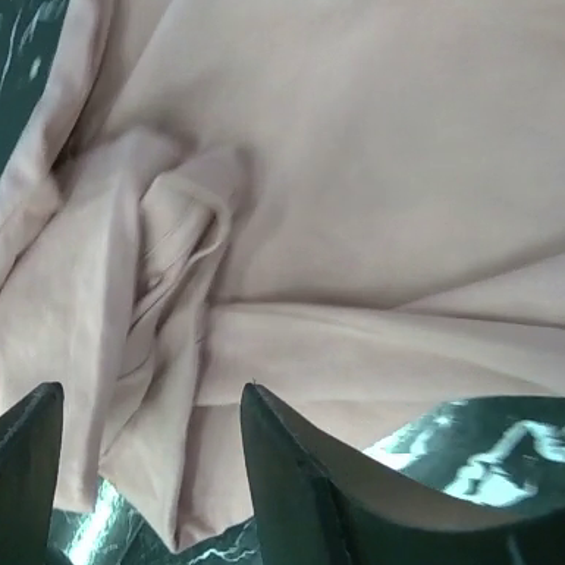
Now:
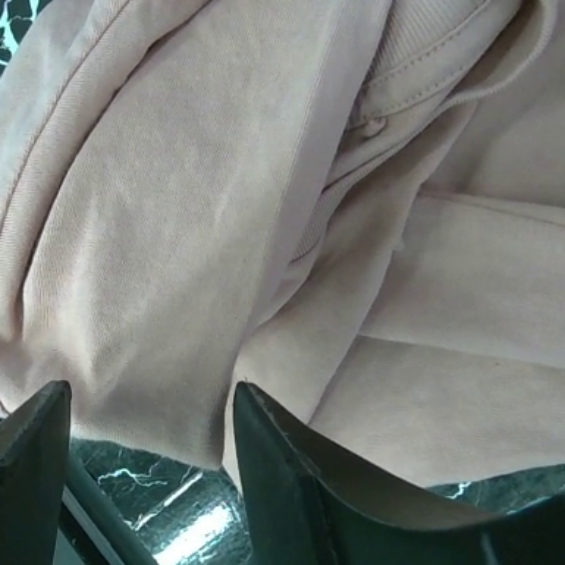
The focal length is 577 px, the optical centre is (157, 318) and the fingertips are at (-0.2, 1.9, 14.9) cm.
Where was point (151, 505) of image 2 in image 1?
out of view
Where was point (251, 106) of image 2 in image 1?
[78, 280]
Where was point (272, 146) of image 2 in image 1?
[91, 304]
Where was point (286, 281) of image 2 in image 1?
[135, 383]
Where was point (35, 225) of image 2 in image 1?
out of view
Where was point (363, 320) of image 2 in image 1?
[193, 396]
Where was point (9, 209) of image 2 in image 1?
out of view
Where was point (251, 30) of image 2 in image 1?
[70, 236]
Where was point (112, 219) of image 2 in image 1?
[12, 364]
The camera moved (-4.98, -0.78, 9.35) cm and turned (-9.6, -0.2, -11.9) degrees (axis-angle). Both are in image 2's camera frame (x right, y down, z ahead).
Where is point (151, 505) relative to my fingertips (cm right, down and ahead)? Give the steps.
In image 1: out of view, so can't triangulate
Estimated depth ≈ 27.6 cm
Right of the camera = (x - centre x) × depth / focal length = (151 - 157) × 27.6 / 577 = -0.3 cm
Down from the camera = (y - centre y) × depth / focal length = (505 - 318) × 27.6 / 577 = 8.9 cm
Offset = (right, down, depth) - fingertips = (-0.3, 8.9, 27.6) - (-0.2, 1.9, 14.9) = (-0.1, 7.0, 12.7) cm
Between the fingers? no
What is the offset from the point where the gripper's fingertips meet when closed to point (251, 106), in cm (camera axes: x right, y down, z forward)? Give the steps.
In image 1: (78, 280)
Lens distortion: small
Without the rotation = (78, 280) rotated by (9.6, 0.2, 11.9) degrees = (98, 166)
Shift in x = 98 - 251 = -153 px
Pixels from centre = 98 - 157 = -59 px
Depth = (focal length × move right - pixels from centre × move ahead) / shift = (577 × (-4.98) - (-59) × 9.35) / (-153) = (-2873.46 - (-551.65)) / (-153) = -2321.81 / (-153) = 15.2 cm
Right of the camera = (x - centre x) × depth / focal length = (251 - 157) × 15.2 / 577 = 2.5 cm
Down from the camera = (y - centre y) × depth / focal length = (106 - 318) × 15.2 / 577 = -5.6 cm
Offset = (right, down, depth) - fingertips = (2.5, -5.6, 15.2) - (-0.2, 1.9, 14.9) = (2.7, -7.5, 0.3) cm
Between the fingers? no
